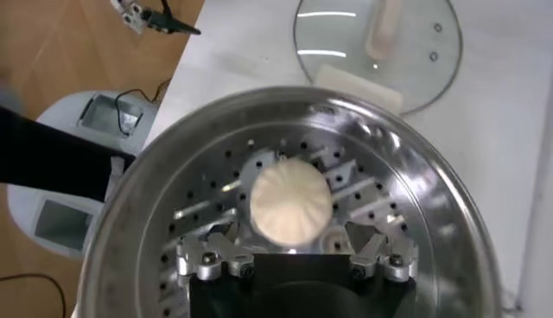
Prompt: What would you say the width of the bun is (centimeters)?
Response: Roughly 7 centimetres

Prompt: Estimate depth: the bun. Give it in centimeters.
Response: Roughly 24 centimetres

